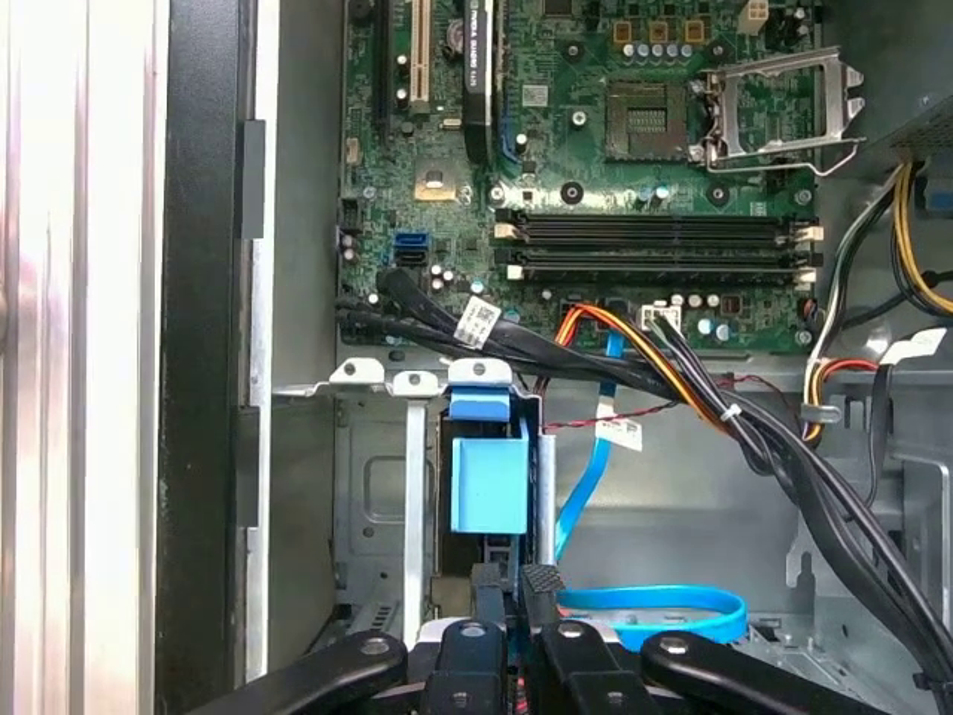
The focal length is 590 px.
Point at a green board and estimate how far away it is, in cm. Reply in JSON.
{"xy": [547, 85], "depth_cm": 30.7}
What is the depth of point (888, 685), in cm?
24.9
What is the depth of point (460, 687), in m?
0.092
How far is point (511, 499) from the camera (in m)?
0.163
